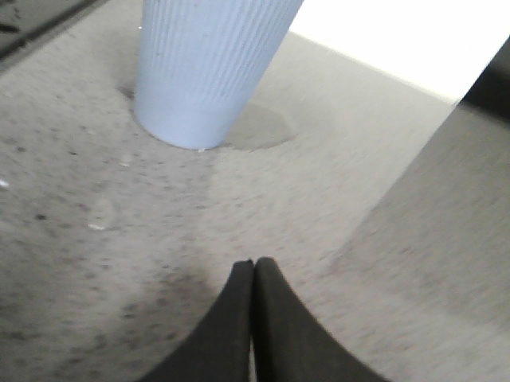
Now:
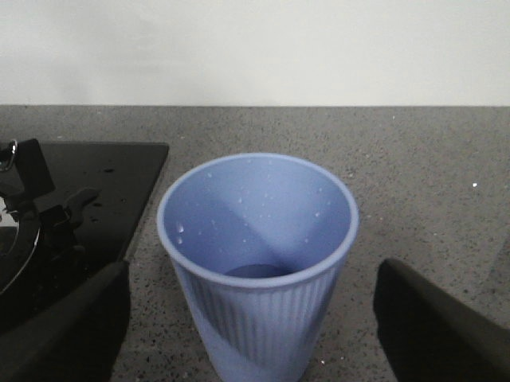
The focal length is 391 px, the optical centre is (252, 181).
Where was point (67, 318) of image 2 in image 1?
on the gripper
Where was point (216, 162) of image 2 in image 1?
out of view
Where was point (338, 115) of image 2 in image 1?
hidden
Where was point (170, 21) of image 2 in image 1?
out of view
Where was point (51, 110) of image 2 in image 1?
out of view
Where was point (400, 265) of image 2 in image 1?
on the gripper
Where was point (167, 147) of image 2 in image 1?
out of view
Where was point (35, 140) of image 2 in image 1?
out of view
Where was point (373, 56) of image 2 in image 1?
out of view
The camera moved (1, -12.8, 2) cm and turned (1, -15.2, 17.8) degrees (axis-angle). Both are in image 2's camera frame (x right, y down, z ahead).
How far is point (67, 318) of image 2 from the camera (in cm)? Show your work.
Match in image 1: it moves with the camera, so can't triangulate
Estimated depth ≈ 10.0 cm
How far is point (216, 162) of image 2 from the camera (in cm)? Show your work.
Match in image 1: out of view, so can't triangulate
Estimated depth ≈ 19.8 cm
